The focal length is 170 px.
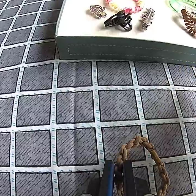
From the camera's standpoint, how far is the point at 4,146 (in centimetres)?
14.6

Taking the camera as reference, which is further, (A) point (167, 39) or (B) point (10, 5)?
(B) point (10, 5)

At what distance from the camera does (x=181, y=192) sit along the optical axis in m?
0.125

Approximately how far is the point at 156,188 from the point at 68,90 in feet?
0.419

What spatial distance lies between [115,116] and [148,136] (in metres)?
0.036

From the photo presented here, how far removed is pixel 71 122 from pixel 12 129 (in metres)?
0.062

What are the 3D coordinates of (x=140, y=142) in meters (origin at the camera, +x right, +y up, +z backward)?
(0.035, -0.037, -0.135)

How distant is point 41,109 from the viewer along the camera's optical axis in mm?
164

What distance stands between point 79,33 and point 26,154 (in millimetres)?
157

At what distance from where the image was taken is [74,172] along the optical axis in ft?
0.448

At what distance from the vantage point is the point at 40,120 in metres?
0.158

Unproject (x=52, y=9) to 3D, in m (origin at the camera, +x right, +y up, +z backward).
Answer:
(-0.079, 0.147, -0.249)

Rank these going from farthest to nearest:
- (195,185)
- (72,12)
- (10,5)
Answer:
(10,5) → (72,12) → (195,185)

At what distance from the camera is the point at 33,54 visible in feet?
0.655

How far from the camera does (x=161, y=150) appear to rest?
0.478 ft

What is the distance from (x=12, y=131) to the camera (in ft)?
0.501

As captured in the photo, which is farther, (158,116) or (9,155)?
(158,116)
